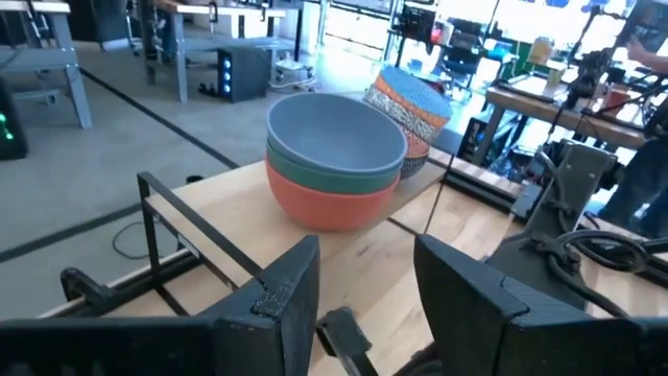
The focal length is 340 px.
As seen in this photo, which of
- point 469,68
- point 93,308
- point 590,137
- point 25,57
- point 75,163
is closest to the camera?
point 93,308

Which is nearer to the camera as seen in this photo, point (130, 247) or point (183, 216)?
point (183, 216)

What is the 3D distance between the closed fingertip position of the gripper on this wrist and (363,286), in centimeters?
44.5

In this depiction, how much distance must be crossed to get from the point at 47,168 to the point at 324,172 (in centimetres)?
270.8

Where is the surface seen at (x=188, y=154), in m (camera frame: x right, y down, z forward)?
(-1.144, -0.288, 2.594)

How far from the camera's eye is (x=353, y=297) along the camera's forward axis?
512mm

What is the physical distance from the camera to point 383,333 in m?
0.463

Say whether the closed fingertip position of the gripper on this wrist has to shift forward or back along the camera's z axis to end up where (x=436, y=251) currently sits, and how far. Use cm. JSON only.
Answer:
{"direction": "back", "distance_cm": 1.9}

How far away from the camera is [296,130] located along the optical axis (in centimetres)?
40.5

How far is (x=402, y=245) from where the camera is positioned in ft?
2.080

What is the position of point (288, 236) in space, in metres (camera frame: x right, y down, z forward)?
(-0.054, 0.050, 0.376)

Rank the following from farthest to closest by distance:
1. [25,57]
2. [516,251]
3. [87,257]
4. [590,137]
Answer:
1. [25,57]
2. [87,257]
3. [590,137]
4. [516,251]

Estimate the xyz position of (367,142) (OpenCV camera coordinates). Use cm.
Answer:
(3.9, -6.1, 42.6)

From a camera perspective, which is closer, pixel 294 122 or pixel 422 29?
pixel 294 122

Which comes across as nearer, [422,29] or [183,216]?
[183,216]

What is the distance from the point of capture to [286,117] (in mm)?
389

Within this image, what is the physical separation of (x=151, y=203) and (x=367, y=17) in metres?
4.018

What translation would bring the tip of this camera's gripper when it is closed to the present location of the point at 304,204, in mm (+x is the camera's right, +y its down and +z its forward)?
(-43, -6, 232)

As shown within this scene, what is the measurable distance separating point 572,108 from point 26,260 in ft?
7.967

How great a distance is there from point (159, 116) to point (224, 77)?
724 millimetres

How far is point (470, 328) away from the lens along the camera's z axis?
0.234 ft

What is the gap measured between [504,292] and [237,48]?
3599 millimetres

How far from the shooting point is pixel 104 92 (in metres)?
3.491

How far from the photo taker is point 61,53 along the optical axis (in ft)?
6.981

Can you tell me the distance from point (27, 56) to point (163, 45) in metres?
1.543

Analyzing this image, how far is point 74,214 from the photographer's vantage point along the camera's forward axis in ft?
6.141

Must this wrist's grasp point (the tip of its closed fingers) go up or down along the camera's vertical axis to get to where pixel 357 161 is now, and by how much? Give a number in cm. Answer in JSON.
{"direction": "up", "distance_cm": 5.7}
